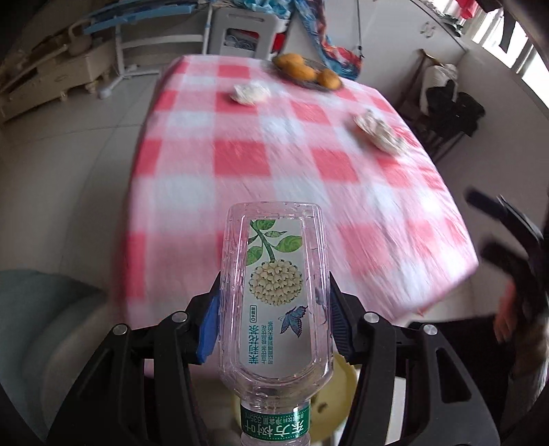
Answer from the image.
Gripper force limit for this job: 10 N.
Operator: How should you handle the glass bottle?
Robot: Grip it gently but securely, and keep it upright.
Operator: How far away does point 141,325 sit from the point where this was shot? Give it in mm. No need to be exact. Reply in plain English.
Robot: Its depth is about 117mm.
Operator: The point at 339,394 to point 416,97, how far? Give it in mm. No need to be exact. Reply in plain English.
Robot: About 1754mm.
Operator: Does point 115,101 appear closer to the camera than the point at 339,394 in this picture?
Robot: No
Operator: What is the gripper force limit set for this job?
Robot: 10 N
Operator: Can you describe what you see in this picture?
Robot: A glass bottle with a plant and butterfly design is held by a black gripper in front of a table with a red and white checked cloth, which has crumpled white items and a bowl of orange-yellow items on it.
